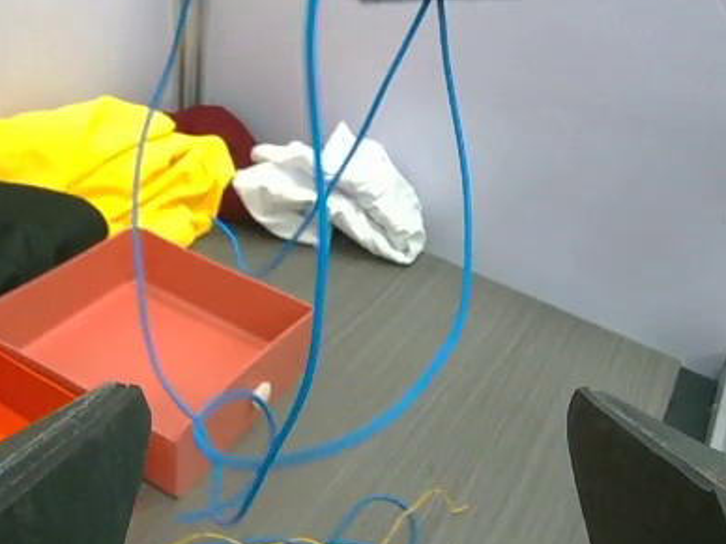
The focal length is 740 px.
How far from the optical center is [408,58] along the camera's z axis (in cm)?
81.2

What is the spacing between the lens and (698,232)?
727 mm

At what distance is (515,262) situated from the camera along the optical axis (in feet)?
2.76

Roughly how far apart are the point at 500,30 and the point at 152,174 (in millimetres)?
381

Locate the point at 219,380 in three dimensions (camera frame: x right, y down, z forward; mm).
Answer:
(-117, 89, 600)

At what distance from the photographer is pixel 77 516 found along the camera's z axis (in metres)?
0.11

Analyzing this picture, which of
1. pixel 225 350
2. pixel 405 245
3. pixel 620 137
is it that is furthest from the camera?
pixel 405 245

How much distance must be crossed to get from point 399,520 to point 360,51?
0.54 m

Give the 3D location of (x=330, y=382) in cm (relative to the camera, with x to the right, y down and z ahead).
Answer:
(-2.8, 9.5, 62.4)

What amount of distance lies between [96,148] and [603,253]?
536mm

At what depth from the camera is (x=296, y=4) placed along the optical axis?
2.803ft

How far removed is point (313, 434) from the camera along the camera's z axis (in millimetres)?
570

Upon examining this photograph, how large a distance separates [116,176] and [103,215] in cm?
5.8

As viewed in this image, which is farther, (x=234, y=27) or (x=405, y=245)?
(x=234, y=27)

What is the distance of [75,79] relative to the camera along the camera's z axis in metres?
0.83

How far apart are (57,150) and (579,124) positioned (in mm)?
517

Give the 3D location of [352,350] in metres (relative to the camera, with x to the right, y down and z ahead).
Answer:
(-0.009, 0.072, 0.666)

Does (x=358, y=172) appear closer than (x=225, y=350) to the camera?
No

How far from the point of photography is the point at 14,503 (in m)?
0.09

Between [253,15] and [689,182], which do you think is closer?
[689,182]

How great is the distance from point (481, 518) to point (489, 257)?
0.39m

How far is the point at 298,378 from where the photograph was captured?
2.029 ft

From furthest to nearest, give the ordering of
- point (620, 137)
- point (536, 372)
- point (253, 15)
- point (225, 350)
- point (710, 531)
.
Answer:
point (253, 15)
point (620, 137)
point (536, 372)
point (225, 350)
point (710, 531)
